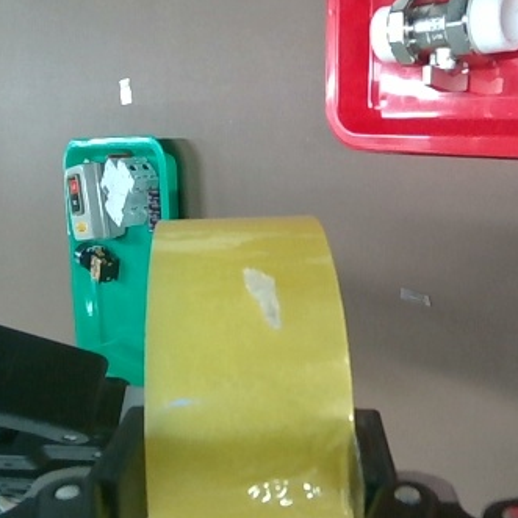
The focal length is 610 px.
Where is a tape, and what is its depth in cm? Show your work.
Pixel: (248, 345)
Opposite edges: (146, 408), (353, 401)
Apparent size = √((353 - 146)² + (408 - 401)²) = 207 px
Physical size ≈ 4.7 cm
Distance from the camera = focal length × physical size / apparent size = 610 × 4.7 / 207 = 13.9 cm
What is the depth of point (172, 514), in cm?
13.4
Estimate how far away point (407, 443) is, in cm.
50.9
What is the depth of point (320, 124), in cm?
53.7
